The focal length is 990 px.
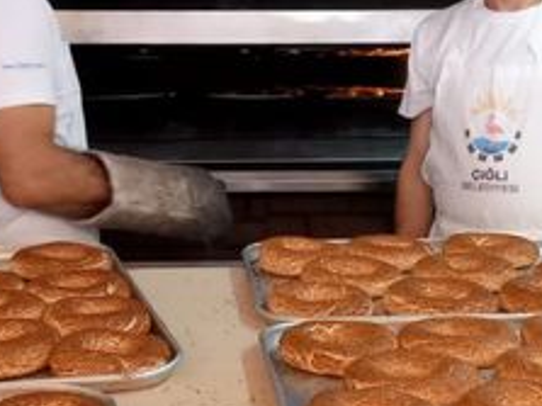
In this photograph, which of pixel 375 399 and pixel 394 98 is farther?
pixel 394 98

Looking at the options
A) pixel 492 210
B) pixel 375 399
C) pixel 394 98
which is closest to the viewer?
pixel 375 399

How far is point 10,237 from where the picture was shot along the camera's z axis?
2.23 m

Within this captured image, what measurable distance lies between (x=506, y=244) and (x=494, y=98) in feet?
2.06

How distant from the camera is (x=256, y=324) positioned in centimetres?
159

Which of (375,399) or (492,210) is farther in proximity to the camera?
(492,210)

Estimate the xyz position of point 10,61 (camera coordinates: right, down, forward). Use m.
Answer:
(-0.55, -0.30, 2.08)

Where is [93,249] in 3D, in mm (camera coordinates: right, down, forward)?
(-340, 89, 1889)

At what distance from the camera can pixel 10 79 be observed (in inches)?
81.8

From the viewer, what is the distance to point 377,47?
3274mm

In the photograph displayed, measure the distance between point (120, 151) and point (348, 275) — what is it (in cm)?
145

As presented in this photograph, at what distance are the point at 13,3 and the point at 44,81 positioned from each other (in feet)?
0.58

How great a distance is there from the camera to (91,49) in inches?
125

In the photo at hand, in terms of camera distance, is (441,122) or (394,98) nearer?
(441,122)

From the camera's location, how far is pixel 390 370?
1293 mm

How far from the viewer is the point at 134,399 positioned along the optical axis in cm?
126

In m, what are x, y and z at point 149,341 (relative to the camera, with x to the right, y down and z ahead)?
(-0.17, 0.19, 1.39)

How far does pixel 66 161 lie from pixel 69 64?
340 mm

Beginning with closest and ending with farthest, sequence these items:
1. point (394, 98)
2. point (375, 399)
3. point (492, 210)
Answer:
point (375, 399), point (492, 210), point (394, 98)

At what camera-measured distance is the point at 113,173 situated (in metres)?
2.18

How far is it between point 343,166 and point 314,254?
110 cm

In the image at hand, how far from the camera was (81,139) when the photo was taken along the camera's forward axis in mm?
2404

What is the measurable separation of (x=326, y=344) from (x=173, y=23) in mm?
1908
